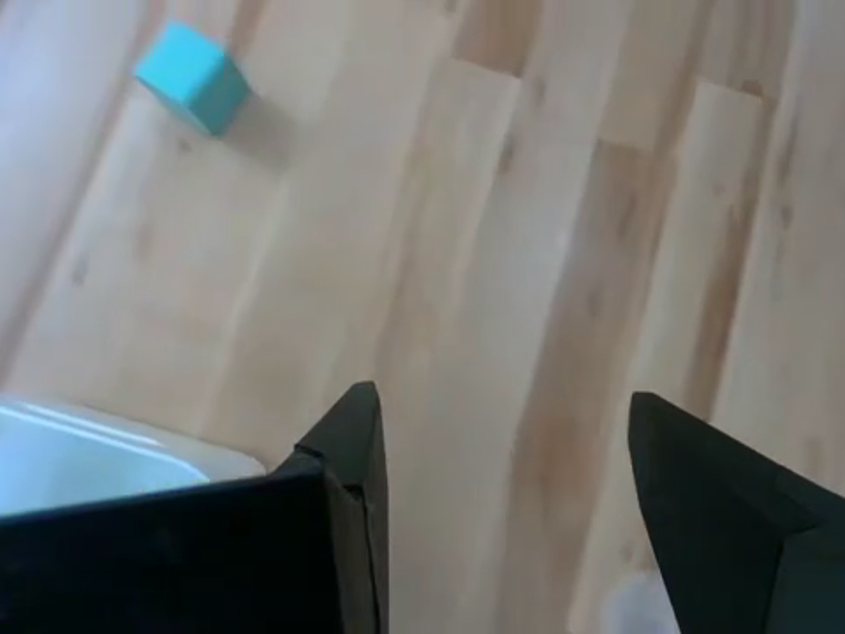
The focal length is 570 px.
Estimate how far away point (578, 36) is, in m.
0.290
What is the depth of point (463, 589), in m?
0.245
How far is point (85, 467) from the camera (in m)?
0.239
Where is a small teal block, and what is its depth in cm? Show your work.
Location: (191, 73)
Edges: (173, 109), (219, 46)
Apparent span = √((219 − 173)² + (109 − 46)²) = 78 px
Actual span ≈ 3.4 cm
Depth = focal length × actual span / apparent span = 570 × 3.4 / 78 = 24.8 cm
